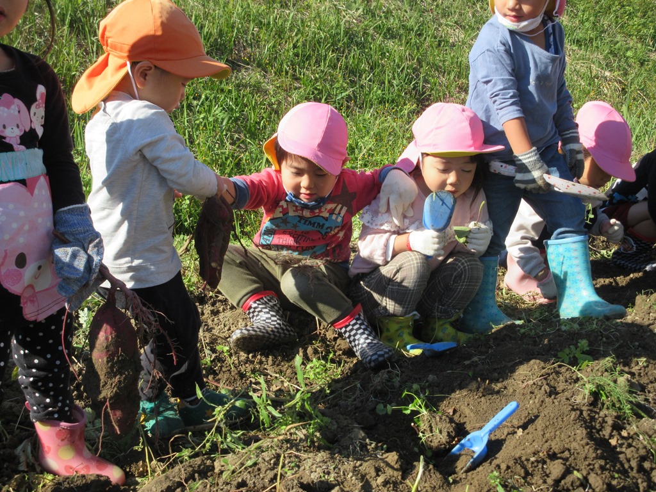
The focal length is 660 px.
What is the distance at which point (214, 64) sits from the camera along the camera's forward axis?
2.42m

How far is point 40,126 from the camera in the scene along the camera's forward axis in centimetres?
210

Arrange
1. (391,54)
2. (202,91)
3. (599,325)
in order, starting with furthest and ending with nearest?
(391,54)
(202,91)
(599,325)

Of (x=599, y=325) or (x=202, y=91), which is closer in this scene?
(x=599, y=325)

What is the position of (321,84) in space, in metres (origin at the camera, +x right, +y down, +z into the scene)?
(-0.06, -1.43, 5.81)

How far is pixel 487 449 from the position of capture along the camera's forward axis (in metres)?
2.35

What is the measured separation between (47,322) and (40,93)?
2.45 ft

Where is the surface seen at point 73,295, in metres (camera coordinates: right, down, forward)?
(-0.81, 0.16, 2.09)

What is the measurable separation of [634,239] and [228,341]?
280cm

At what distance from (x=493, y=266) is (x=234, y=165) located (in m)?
2.07

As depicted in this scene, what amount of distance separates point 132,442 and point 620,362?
200 cm

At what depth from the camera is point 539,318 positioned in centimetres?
350

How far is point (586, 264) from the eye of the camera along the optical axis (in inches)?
137

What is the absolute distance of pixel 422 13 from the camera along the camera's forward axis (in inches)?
294

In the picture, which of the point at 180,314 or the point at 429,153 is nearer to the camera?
the point at 180,314

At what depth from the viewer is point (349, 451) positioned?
232 cm

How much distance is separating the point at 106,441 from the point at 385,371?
1165mm

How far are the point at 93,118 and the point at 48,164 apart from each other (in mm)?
261

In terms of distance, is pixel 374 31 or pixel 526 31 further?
pixel 374 31

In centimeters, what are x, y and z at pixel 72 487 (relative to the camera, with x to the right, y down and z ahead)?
(-85, 80, 219)

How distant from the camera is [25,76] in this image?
205 cm

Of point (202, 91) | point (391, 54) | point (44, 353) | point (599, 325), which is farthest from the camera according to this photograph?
point (391, 54)

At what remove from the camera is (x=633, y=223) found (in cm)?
440
